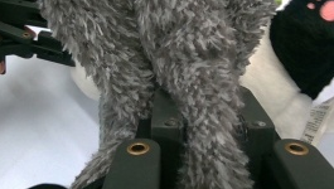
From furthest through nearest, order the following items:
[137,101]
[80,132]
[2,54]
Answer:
[80,132]
[2,54]
[137,101]

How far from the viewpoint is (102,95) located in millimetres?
105

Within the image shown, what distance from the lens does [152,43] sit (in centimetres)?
9.4

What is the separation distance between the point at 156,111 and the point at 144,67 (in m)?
0.023

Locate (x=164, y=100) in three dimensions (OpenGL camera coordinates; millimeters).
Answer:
(-1, -2, -91)

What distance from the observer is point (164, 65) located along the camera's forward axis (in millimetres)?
92

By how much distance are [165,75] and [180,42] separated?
1.2cm

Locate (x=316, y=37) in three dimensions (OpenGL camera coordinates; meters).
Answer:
(0.070, 0.027, -0.124)

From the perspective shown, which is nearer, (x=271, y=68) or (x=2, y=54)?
(x=271, y=68)

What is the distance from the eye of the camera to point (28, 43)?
0.217m

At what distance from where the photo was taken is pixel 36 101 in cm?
32.8

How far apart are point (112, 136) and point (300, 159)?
0.065m

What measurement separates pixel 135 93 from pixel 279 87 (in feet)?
0.270

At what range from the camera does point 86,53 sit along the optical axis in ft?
0.326

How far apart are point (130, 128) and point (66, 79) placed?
25.7 cm

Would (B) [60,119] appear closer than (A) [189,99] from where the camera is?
No

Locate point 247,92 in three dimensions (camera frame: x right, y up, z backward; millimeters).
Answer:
(29, 1, -96)

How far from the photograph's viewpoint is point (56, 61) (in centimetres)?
23.4

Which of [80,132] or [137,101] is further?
[80,132]

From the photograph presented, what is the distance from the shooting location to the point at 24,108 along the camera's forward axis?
1.072ft

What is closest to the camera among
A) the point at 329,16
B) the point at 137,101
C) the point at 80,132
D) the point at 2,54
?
the point at 137,101

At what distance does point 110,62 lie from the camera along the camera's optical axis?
0.323 feet

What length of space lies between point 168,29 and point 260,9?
0.040 m
